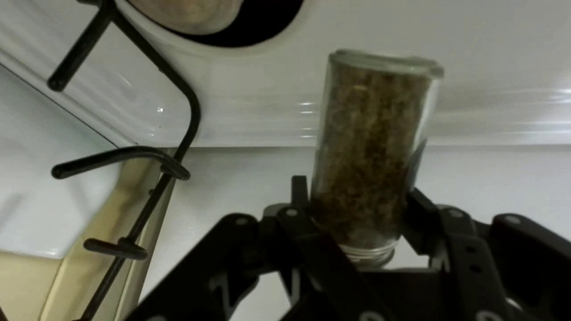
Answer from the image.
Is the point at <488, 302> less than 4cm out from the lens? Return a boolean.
false
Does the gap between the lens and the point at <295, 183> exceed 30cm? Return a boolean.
false
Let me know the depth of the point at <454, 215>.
about 12.3cm
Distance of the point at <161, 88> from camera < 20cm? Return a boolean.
false
